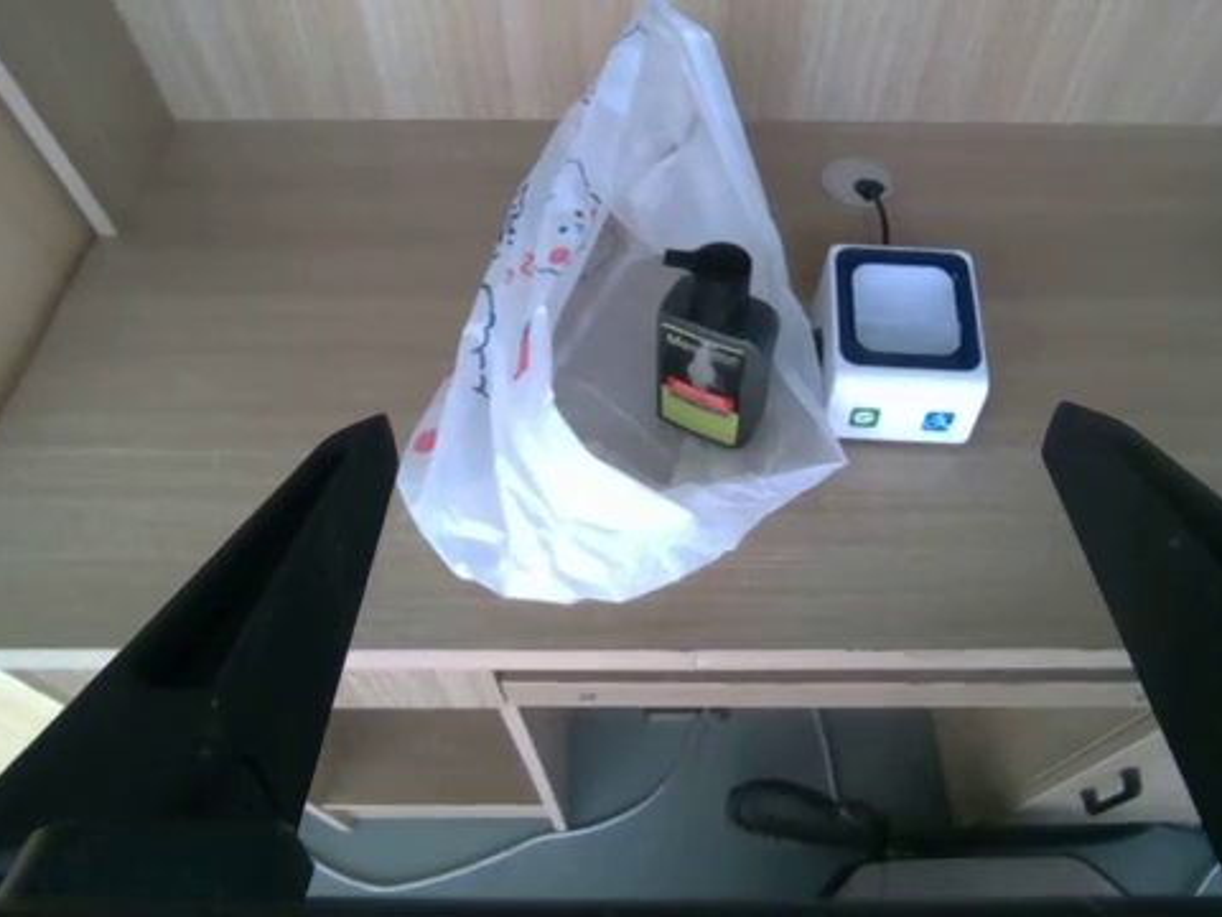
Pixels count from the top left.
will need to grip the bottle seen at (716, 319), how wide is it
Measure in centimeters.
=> 6.6 cm.
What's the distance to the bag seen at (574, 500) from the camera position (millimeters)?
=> 400 mm.
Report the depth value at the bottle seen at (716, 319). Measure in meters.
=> 0.452 m.
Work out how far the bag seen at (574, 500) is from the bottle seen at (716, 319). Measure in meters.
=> 0.129 m.
